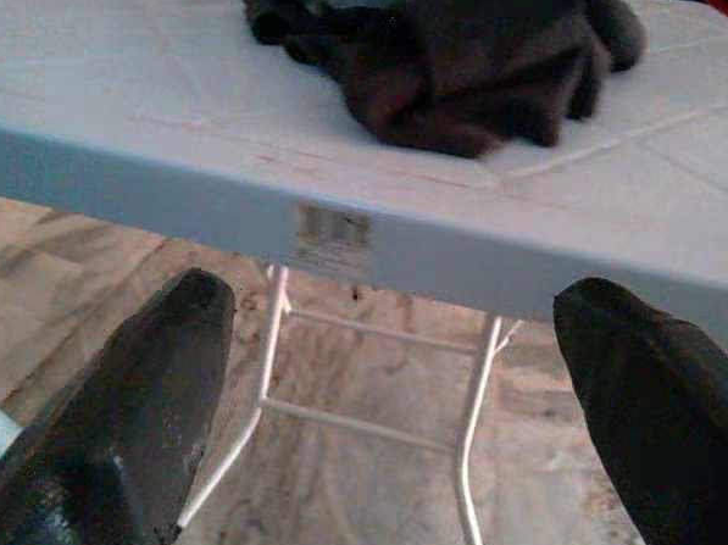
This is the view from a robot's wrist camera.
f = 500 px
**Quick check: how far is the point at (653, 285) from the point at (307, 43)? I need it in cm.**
23.3 cm

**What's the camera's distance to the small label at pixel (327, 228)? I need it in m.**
0.199 m

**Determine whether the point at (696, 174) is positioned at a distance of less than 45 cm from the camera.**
Yes

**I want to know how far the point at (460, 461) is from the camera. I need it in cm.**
78.1 cm

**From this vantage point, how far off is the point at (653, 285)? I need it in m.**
0.180 m

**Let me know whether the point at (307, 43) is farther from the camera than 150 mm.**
Yes

